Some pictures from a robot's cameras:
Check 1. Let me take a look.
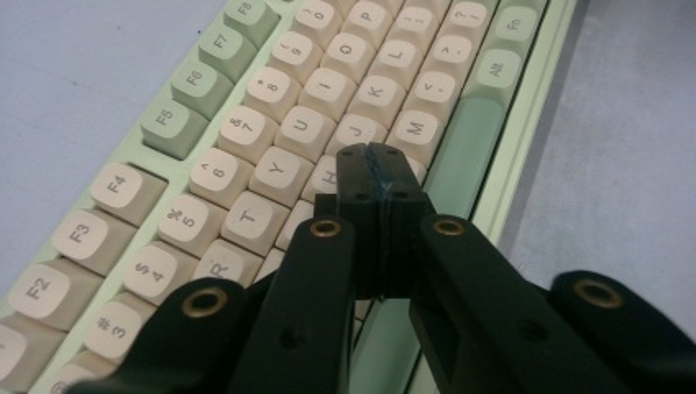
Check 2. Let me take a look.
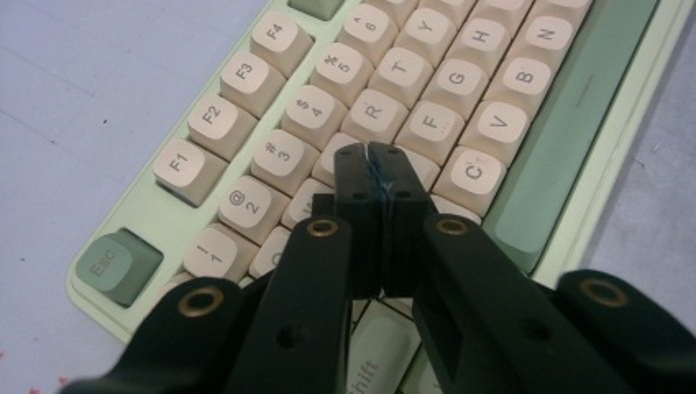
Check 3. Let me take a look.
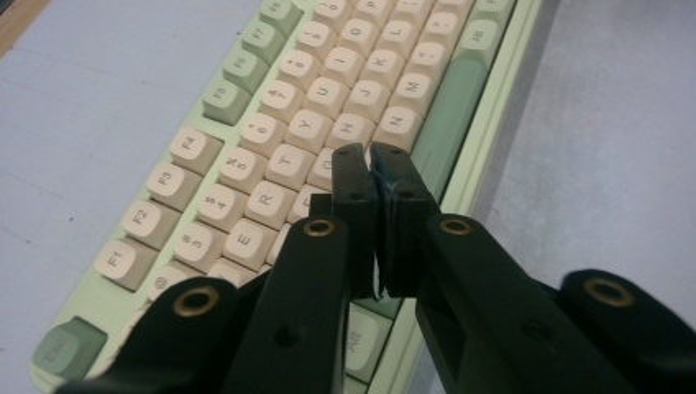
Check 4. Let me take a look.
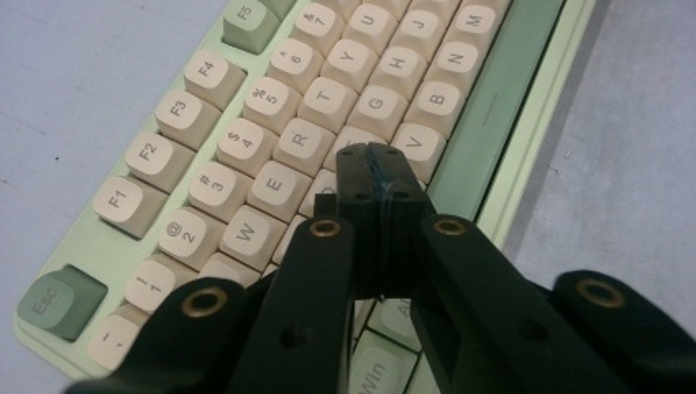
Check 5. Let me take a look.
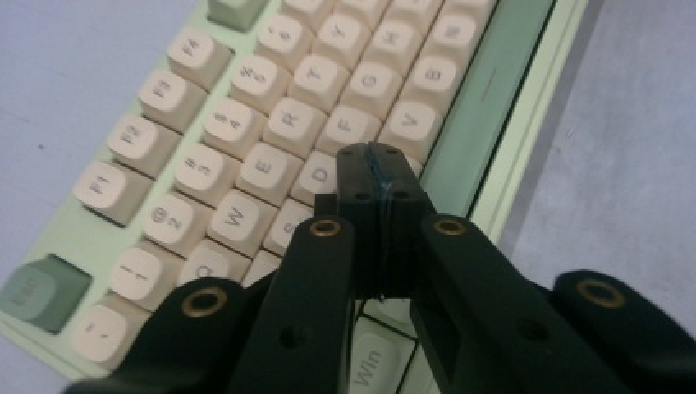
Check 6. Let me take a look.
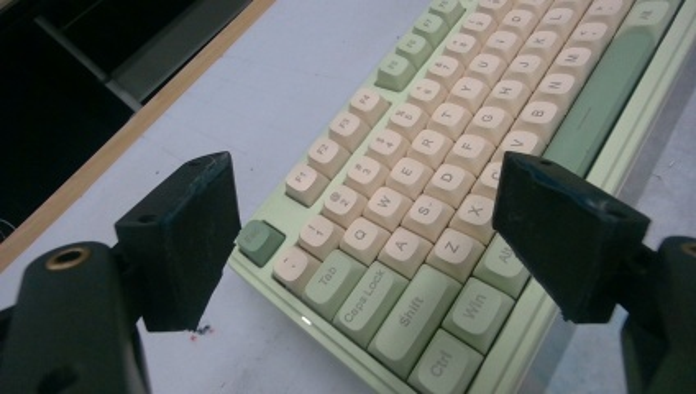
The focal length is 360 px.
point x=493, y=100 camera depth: 6.9 inches
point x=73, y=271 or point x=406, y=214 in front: point x=73, y=271
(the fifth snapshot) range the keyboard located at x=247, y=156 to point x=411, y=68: 2.6 inches
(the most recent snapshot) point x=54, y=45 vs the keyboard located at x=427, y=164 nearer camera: the keyboard located at x=427, y=164
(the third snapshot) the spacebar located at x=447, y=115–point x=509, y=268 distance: 3.8 inches
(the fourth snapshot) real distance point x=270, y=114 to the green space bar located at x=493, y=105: 3.1 inches
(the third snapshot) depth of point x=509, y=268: 2.6 inches
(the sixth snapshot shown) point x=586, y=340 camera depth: 5.3 inches
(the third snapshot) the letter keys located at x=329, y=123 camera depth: 6.3 inches
